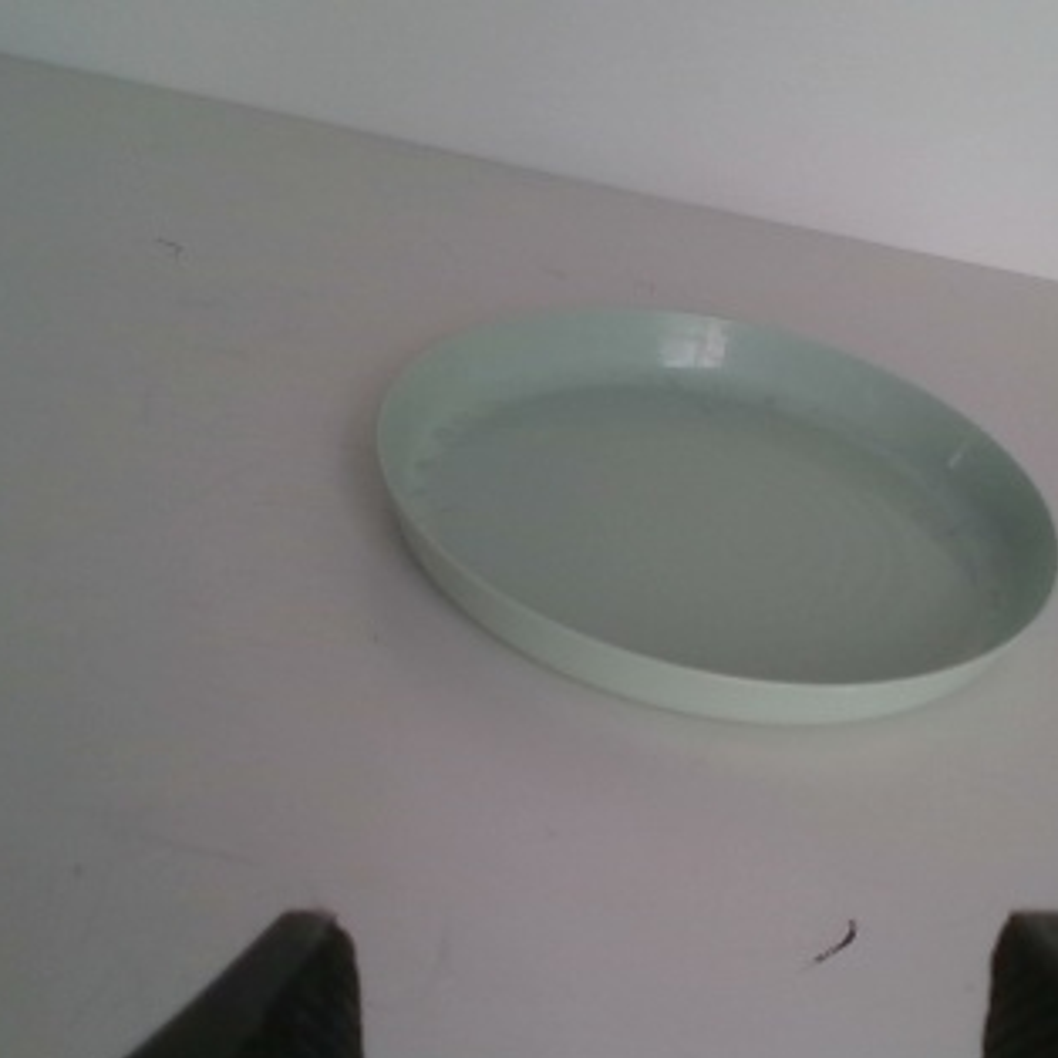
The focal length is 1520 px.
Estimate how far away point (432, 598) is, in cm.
37.4
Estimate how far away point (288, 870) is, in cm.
29.3
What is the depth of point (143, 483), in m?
0.392
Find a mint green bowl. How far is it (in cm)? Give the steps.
Location: (705, 507)
Endpoints: (378, 442), (1049, 591)
Span in the image = √((1049 − 378)² + (591 − 442)²) = 687 px
True span ≈ 18.0 cm
Distance from the camera = focal length × true span / span in the image = 1520 × 18.0 / 687 = 39.8 cm
